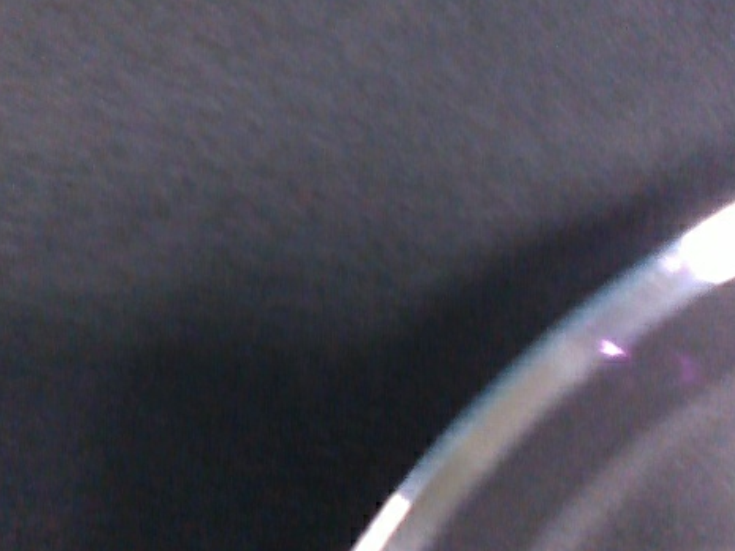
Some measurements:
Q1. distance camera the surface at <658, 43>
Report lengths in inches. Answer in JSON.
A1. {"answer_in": 5.7}

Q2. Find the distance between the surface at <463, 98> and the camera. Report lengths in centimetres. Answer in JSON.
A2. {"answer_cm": 14.3}

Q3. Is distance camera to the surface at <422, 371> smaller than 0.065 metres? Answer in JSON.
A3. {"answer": false}

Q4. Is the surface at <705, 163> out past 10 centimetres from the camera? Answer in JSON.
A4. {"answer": true}

